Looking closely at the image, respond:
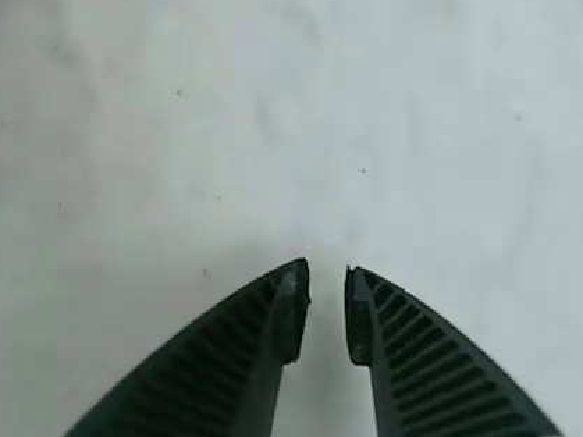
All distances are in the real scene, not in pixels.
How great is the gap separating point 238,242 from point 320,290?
0.082ft

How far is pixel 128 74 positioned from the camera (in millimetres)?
176

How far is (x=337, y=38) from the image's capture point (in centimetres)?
16.8

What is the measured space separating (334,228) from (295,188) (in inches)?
0.59

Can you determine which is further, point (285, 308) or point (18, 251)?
point (18, 251)

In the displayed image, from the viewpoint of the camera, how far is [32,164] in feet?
0.59

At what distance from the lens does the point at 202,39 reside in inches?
6.84

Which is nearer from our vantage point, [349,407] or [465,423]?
[465,423]

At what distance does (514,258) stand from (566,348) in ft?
0.09

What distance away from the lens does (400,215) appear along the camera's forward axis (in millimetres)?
163

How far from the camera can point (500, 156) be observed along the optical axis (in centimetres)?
16.0

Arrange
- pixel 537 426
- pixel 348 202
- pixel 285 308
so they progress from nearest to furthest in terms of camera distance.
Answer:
pixel 537 426 < pixel 285 308 < pixel 348 202

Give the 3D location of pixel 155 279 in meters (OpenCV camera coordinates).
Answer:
(-0.035, 0.016, 0.171)

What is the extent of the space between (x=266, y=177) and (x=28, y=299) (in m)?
0.07

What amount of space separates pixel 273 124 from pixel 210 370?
84 mm

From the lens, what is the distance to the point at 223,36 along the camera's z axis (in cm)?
17.3

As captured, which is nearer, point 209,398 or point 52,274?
point 209,398

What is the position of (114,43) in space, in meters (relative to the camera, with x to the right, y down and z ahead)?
(-0.049, -0.048, 0.177)

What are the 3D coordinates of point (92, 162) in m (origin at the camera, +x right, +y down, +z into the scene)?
(-0.053, -0.015, 0.176)

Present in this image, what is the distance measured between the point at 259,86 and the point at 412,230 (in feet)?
0.19

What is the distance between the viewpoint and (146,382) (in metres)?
0.10

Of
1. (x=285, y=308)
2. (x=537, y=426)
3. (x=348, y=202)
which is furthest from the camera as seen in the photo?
(x=348, y=202)

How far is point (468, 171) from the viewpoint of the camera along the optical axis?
0.529 ft
